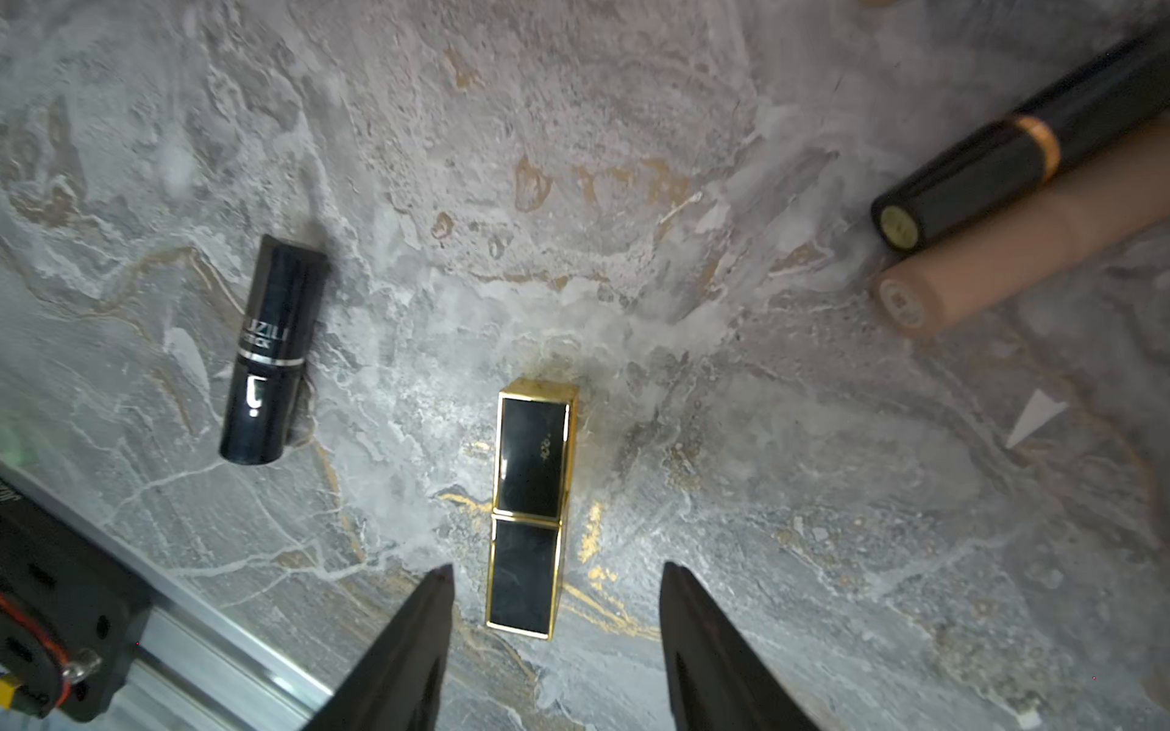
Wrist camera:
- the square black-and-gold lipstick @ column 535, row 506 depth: 126 millimetres
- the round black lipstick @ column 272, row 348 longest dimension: 75 millimetres
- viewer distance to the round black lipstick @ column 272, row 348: 139 millimetres
